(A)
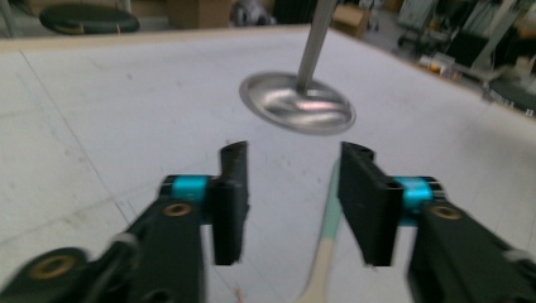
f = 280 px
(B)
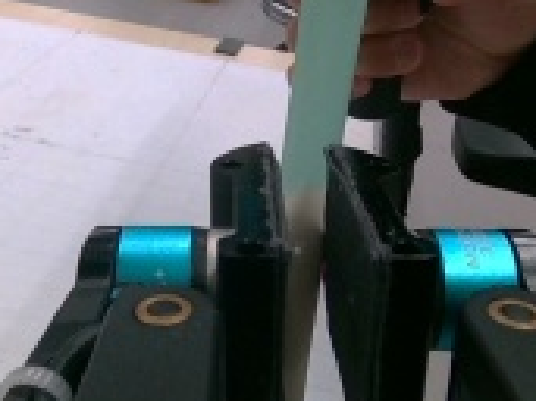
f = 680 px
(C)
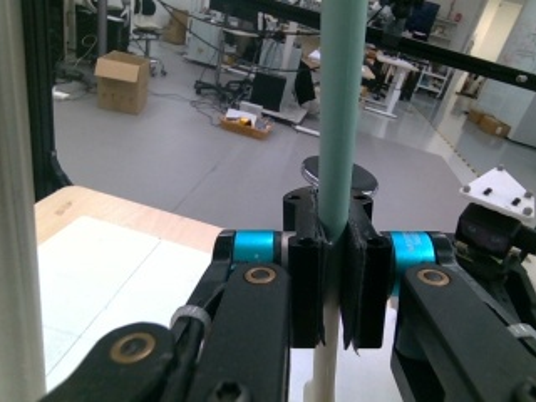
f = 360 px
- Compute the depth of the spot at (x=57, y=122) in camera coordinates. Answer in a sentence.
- The spot at (x=57, y=122) sits about 231.5 cm away.
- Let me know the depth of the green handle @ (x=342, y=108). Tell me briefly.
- 7.3 cm from the camera.
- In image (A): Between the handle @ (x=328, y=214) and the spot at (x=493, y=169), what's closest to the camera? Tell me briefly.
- Looks like the handle @ (x=328, y=214).
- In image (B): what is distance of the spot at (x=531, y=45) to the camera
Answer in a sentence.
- I'd estimate 26.7 cm.
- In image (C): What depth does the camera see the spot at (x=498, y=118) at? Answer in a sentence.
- It's 535.6 cm away.
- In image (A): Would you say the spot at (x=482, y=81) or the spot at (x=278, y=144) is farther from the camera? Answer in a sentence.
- The spot at (x=482, y=81), it's more distant.
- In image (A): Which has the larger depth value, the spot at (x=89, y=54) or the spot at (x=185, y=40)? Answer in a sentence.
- That would be the spot at (x=185, y=40).
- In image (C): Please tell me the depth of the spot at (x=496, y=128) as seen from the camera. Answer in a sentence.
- I'd say 516.2 cm.
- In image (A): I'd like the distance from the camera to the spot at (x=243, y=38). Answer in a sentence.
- That's 49.3 cm.
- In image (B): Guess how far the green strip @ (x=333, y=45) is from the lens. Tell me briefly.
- 11.4 cm.
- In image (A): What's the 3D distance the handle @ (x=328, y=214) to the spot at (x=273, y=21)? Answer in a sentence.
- It comes to 255.1 cm.
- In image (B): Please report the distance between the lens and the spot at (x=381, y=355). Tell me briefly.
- Estimated at 7.9 cm.
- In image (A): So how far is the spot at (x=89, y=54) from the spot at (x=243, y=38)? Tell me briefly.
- ~25.0 cm
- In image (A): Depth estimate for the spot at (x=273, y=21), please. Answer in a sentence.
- It's 244.7 cm away.
